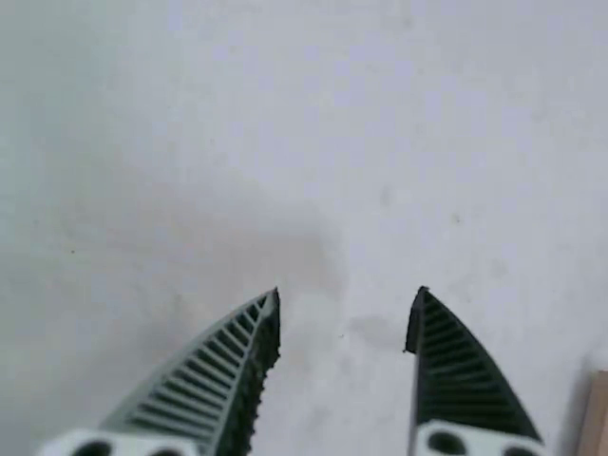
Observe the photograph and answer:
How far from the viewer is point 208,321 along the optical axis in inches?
5.95

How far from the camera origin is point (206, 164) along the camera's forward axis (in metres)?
0.162

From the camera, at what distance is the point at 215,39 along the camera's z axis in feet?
0.562

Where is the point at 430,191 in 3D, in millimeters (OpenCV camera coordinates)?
(49, -15, 167)

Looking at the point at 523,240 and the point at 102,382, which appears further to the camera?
the point at 523,240

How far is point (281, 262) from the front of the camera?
0.515 ft

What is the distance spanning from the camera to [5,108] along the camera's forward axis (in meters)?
0.160

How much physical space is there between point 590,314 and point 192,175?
159 millimetres

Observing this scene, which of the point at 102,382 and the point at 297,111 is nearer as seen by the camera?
the point at 102,382

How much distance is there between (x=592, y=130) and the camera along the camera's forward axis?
0.177m

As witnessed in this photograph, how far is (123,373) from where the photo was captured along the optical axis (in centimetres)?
14.6

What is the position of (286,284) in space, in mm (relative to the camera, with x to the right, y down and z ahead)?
(-6, 20, 156)

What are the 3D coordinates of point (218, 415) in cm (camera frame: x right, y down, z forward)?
(-1.6, 3.6, 8.3)

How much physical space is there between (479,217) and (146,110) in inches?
5.27

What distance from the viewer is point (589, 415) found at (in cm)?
15.3

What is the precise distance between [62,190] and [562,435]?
0.201 meters

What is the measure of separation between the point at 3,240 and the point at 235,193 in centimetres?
8.2

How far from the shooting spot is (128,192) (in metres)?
0.158

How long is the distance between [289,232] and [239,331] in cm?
5.8

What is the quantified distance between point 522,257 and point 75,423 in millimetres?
170
